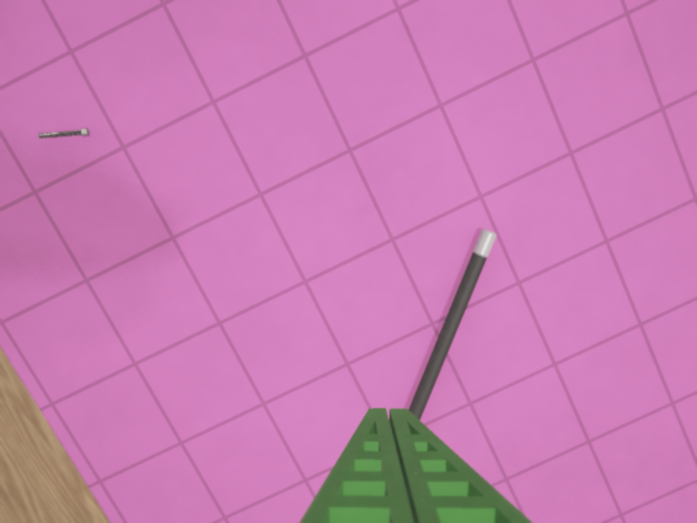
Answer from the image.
up-down alignment to the bolt, tool frame ... Up 2.9 inches.
lateral move to align with the pen ... Right 2.0 inches.
lateral correction for the bolt ... Left.
